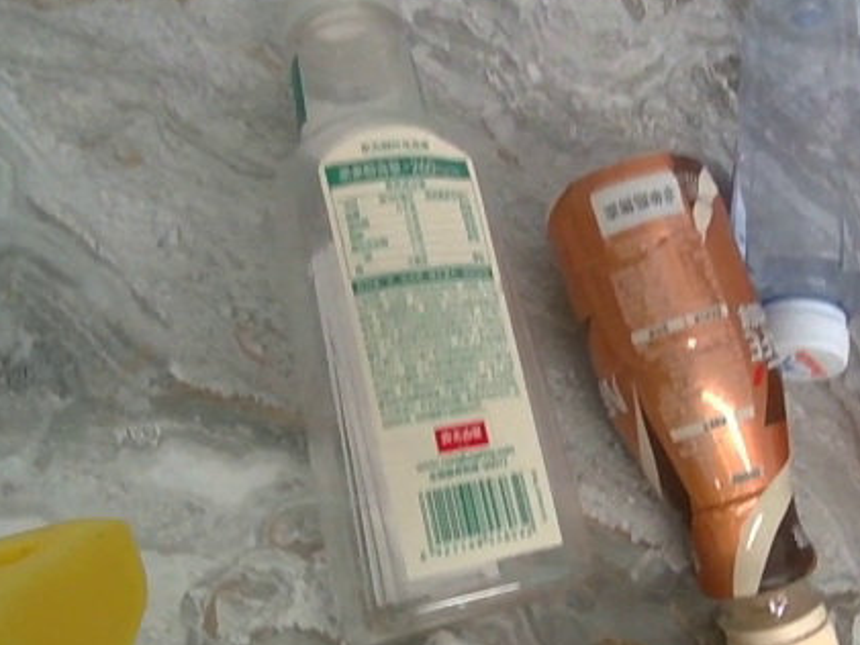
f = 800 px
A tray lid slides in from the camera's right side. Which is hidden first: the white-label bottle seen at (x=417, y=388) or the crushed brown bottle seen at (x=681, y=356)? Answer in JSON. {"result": "the crushed brown bottle"}
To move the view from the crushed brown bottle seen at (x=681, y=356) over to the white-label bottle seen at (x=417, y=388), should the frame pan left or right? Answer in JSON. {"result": "left"}
